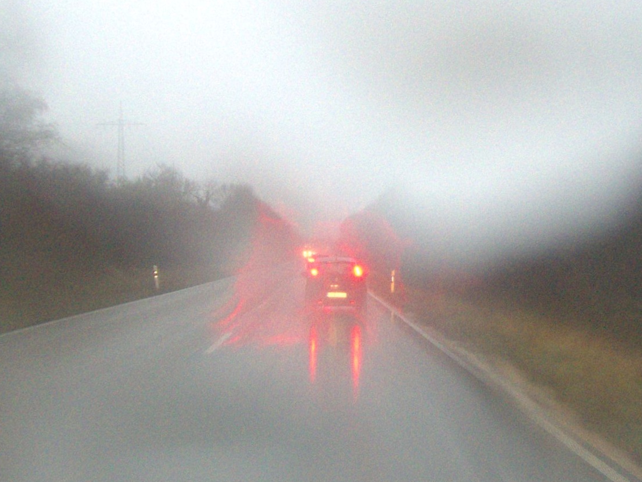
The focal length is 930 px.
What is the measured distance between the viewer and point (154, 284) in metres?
36.4

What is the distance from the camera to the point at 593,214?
24759mm

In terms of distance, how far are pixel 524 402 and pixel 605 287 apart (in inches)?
628

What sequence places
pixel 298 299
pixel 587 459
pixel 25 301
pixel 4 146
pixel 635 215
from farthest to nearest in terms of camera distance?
pixel 4 146 → pixel 25 301 → pixel 298 299 → pixel 635 215 → pixel 587 459

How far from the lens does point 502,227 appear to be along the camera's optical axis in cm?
3405

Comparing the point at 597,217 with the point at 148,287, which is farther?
the point at 148,287

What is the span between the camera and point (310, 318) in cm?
2390

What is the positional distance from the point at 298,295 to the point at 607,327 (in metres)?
7.67

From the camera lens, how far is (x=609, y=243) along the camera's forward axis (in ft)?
80.3

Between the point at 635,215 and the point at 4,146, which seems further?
the point at 4,146

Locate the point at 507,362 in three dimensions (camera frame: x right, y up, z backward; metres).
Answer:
(2.80, -1.74, -13.97)

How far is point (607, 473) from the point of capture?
23.0 feet

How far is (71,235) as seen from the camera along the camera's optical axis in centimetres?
3723

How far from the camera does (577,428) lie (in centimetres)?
860

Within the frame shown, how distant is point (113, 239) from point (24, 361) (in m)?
34.3

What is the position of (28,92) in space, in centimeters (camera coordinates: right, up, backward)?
(-1211, 584, -3907)

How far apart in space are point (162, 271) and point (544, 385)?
88.0 feet

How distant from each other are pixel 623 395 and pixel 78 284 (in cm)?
2789

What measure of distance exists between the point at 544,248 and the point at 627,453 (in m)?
23.4

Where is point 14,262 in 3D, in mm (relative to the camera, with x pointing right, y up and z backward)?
(-9959, -661, -30593)

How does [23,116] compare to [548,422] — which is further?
[23,116]

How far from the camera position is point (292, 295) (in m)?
23.9

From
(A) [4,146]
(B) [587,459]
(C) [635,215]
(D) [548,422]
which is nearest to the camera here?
(B) [587,459]
